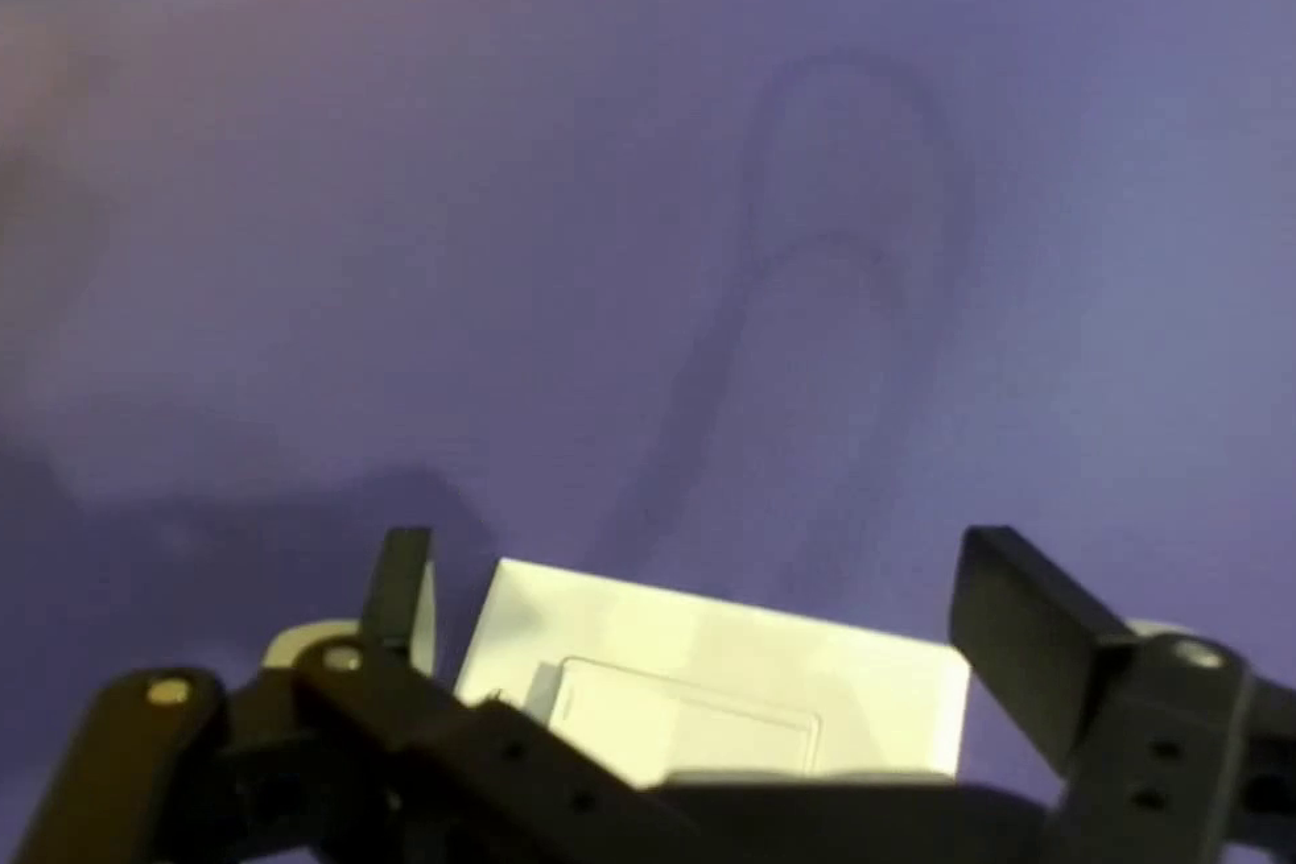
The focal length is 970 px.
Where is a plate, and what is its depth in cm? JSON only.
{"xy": [722, 623], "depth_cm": 24.2}
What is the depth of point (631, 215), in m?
0.322
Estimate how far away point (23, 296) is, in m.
0.428
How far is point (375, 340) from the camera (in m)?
0.337
